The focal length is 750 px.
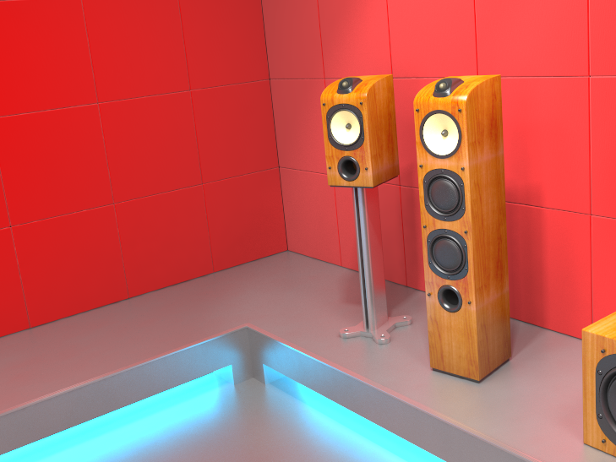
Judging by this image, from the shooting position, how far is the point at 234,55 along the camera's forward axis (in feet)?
13.1

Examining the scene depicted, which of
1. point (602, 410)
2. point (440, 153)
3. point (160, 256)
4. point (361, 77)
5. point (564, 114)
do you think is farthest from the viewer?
point (160, 256)

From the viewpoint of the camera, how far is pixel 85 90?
3.55 metres

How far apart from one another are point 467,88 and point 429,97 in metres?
0.13

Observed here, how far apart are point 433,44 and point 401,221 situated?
86 centimetres

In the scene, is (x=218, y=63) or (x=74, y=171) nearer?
(x=74, y=171)

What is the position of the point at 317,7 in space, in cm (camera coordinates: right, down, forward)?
(5, -111, 367)

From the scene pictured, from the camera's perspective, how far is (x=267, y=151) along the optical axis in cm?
422

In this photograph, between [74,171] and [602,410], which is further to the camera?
[74,171]

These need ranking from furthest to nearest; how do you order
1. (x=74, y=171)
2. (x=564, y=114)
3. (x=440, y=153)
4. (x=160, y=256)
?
1. (x=160, y=256)
2. (x=74, y=171)
3. (x=564, y=114)
4. (x=440, y=153)

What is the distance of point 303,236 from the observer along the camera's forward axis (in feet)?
13.9

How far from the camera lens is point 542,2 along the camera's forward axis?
2.66 m

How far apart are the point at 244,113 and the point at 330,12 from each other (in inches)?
31.1

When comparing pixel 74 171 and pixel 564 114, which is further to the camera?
pixel 74 171

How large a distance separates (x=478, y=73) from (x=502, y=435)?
142 centimetres

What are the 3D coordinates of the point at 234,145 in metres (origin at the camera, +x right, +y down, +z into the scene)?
(-0.40, -0.47, 4.09)

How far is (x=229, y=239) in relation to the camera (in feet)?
13.7

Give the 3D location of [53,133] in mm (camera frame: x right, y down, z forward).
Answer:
(-1187, -458, 3495)

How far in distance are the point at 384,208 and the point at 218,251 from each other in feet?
3.37

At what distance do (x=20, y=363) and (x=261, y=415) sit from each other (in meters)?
1.04

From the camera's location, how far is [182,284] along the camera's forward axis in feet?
13.1

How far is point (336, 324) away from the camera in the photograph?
326 cm

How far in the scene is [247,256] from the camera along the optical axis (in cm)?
425
